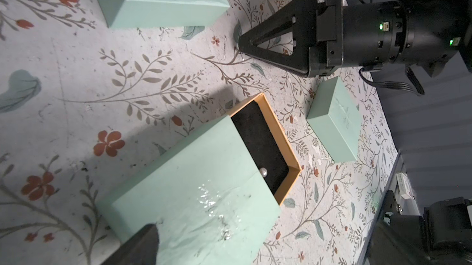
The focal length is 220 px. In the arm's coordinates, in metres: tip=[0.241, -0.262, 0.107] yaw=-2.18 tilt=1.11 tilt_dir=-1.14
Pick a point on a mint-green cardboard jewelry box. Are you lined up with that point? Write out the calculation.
Mint-green cardboard jewelry box: at (189, 196)
Spot straight below the gripper: (199, 228)
Gap right in the image ≈ -0.009 m
Gap up in the image ≈ 0.017 m
Image right, in the arm's axes = (cos(yaw), sin(yaw)) = (cos(-2.18), sin(-2.18)) = (-0.572, -0.820)
Image up, in the arm's axes = (-sin(yaw), cos(yaw)) = (0.820, -0.572)
Move = gap right × image right + gap up × image up = -0.009 × (-0.572, -0.820) + 0.017 × (0.820, -0.572) = (0.019, -0.002) m
Goal = tip + move = (0.241, -0.262) + (0.019, -0.002) = (0.260, -0.264) m
Distance to move = √(0.019² + (-0.002)²) = 0.019 m
Lined up (within 0.02 m)? 0.019 < 0.02, so yes
